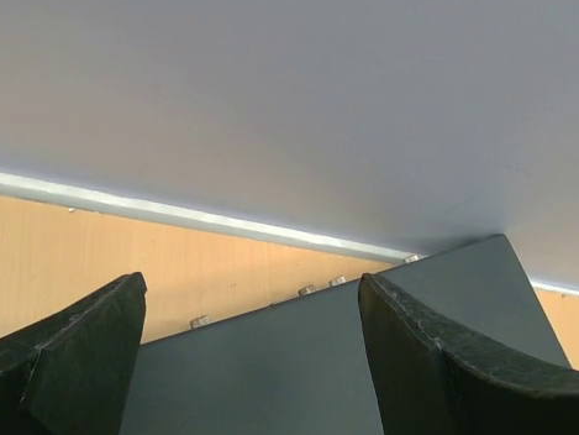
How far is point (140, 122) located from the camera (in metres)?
0.213

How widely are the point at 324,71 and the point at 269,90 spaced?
24mm

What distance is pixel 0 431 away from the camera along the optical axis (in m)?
0.070

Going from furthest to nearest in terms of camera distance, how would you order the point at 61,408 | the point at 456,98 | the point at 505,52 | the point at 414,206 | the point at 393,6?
the point at 414,206 > the point at 456,98 > the point at 505,52 > the point at 393,6 > the point at 61,408

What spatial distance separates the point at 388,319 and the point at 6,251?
186 millimetres

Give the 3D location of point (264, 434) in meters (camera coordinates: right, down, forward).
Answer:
(-0.010, 0.091, 0.199)

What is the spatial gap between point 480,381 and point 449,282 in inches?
9.54

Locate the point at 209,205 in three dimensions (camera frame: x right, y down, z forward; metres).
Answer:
(-0.047, -0.007, 0.281)

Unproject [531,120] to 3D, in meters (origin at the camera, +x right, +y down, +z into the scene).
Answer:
(0.113, -0.045, 0.231)

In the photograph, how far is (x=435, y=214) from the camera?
0.316 meters

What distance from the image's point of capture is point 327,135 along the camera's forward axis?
9.25 inches

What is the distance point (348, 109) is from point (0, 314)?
0.589ft

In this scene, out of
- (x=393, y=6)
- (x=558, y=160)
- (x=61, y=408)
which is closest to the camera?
(x=61, y=408)

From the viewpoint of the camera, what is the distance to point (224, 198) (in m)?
0.277

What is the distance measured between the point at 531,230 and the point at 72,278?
11.84 inches

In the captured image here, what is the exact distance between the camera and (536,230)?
34.7cm

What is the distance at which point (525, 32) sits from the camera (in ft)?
0.594

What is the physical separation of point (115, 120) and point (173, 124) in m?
0.025

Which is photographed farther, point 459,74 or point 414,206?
point 414,206

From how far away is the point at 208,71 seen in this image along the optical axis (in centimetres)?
18.9

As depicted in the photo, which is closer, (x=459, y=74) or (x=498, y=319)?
(x=459, y=74)

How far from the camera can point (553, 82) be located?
0.677 feet

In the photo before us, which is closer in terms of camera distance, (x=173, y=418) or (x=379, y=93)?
(x=173, y=418)
